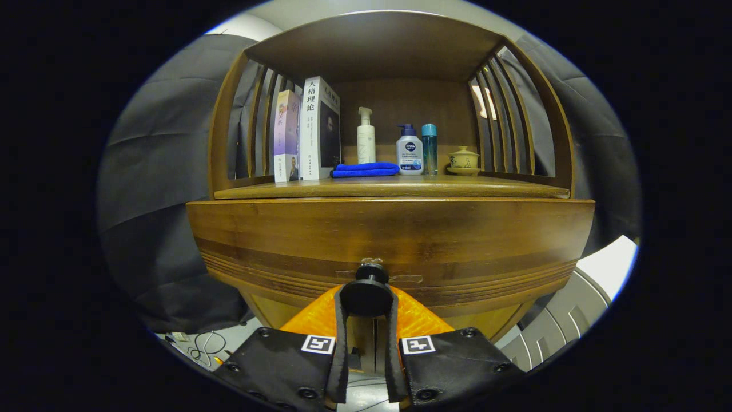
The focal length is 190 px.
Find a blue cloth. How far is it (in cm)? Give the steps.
Pixel: (380, 167)
Endpoints: (332, 170), (398, 168)
Span in pixels = √((398 − 332)² + (170 − 168)²) = 66 px
True span ≈ 13.1 cm
Distance from the camera = focal length × true span / span in pixels = 190 × 13.1 / 66 = 37.7 cm
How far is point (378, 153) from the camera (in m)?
0.497
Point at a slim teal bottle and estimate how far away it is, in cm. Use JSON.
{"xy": [428, 129], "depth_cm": 37.5}
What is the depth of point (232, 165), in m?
0.655
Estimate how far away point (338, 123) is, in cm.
43.5
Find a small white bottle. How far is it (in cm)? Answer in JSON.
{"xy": [410, 158], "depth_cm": 39.1}
